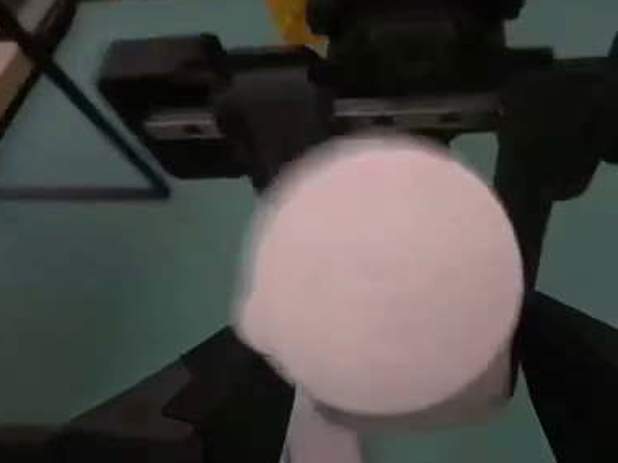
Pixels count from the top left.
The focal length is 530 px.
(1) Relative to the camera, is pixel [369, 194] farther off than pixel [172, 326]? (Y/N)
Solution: N
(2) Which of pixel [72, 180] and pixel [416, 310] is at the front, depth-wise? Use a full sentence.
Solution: Between pixel [72, 180] and pixel [416, 310], the lens is nearest to pixel [416, 310].
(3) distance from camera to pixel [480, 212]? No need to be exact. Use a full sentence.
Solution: The camera's distance to pixel [480, 212] comes out to 7 centimetres.
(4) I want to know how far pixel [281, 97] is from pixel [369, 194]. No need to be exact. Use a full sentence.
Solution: The real-world distance between pixel [281, 97] and pixel [369, 194] is approximately 7 centimetres.
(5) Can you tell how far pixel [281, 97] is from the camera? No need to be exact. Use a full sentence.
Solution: Pixel [281, 97] lies at roughly 13 centimetres from the camera.
